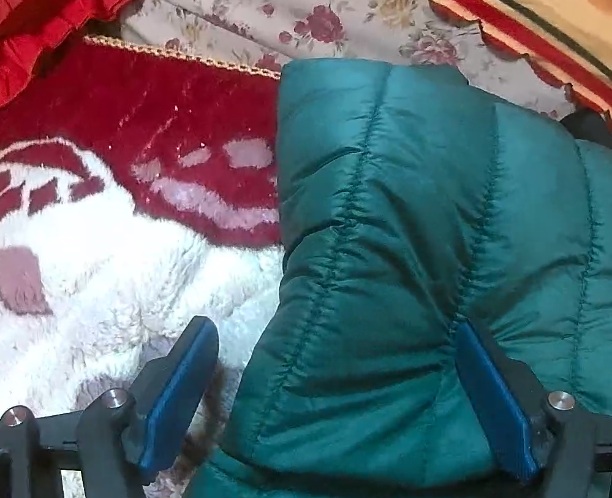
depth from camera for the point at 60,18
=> Somewhere near 20.1cm.
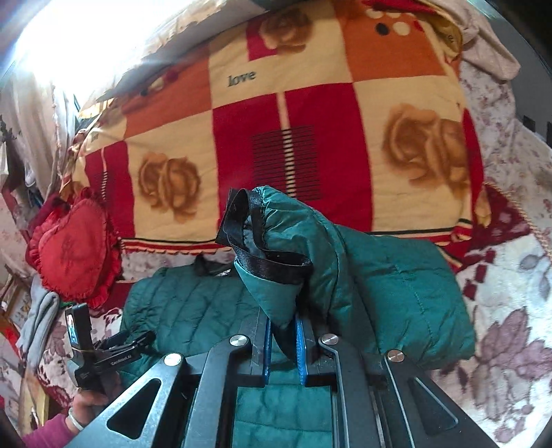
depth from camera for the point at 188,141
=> Somewhere near 36.9cm.
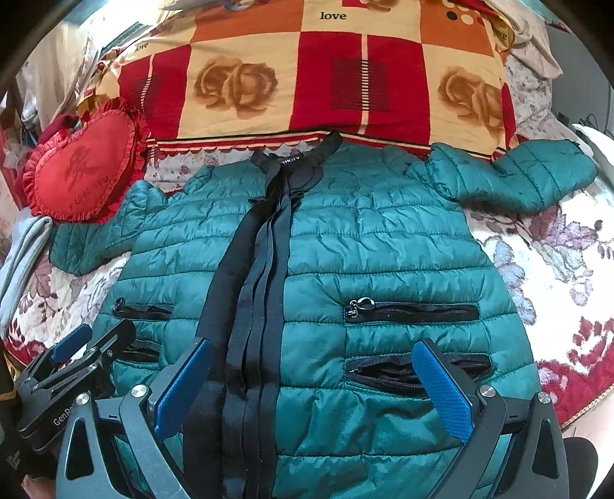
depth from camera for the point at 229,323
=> Somewhere near 17.7cm.
